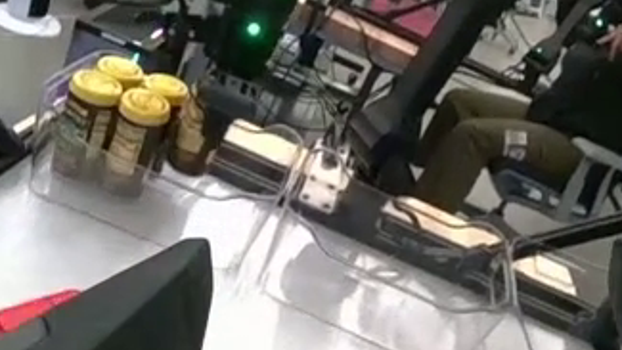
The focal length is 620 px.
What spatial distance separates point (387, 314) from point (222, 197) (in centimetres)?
23.6

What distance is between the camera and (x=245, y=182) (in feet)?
2.60

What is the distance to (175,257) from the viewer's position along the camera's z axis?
97mm

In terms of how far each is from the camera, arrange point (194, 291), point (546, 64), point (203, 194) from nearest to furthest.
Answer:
point (194, 291) < point (203, 194) < point (546, 64)

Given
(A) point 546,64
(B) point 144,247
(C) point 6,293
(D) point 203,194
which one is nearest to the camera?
(C) point 6,293

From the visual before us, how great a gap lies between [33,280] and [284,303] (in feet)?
0.76

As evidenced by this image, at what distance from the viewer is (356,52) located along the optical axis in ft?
5.83

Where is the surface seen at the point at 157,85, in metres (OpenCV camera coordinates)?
(-0.164, -0.098, 0.683)

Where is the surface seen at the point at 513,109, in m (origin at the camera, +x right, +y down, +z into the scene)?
(0.612, -0.196, 1.818)

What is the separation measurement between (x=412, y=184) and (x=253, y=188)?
0.655 ft

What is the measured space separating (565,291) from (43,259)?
63.8cm

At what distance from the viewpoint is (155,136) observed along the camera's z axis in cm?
65.3

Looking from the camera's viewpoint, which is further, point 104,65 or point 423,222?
point 423,222

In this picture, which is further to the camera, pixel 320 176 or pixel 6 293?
pixel 320 176

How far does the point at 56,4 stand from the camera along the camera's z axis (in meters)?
3.20

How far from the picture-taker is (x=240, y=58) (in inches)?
23.52

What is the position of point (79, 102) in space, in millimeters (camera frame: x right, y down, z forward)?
(-228, -73, 632)

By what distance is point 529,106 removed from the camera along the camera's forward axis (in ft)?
6.05

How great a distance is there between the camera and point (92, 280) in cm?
57.4

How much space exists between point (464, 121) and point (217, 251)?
114.0 cm

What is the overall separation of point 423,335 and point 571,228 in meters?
0.23

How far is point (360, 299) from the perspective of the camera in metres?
0.69

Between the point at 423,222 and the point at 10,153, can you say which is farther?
the point at 423,222
